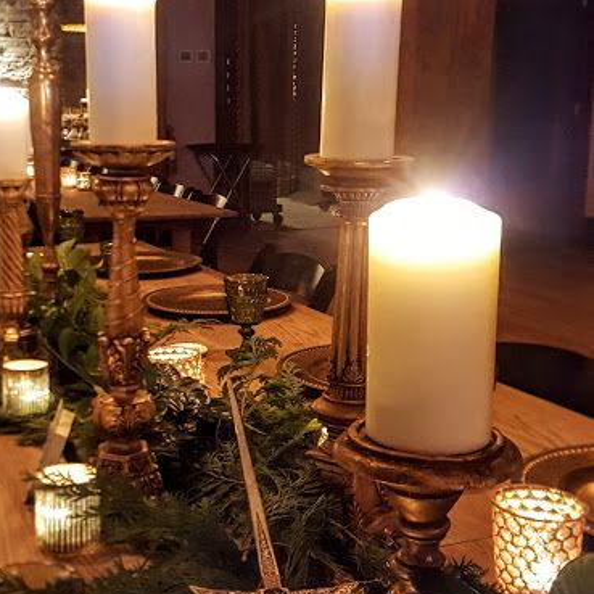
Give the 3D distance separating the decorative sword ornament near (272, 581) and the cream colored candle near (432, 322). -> 307mm.
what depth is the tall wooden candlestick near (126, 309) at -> 1503mm.
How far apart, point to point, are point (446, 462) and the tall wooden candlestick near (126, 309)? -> 627mm.
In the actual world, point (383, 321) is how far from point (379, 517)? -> 383mm.
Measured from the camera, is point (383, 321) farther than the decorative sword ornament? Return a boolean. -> False
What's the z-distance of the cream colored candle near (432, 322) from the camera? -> 930mm.
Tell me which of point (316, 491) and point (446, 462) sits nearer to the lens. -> Point (446, 462).
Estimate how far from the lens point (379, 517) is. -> 1298mm.
